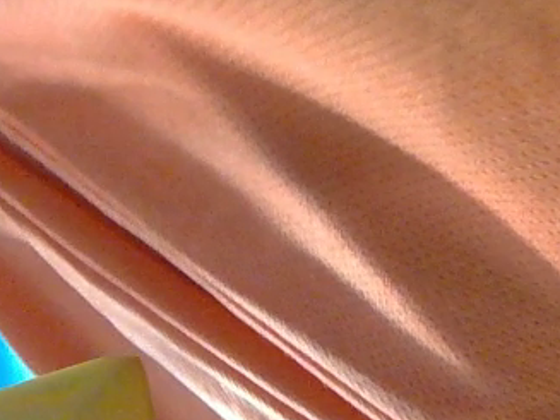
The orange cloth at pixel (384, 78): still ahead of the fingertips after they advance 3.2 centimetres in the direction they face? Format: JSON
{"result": false}
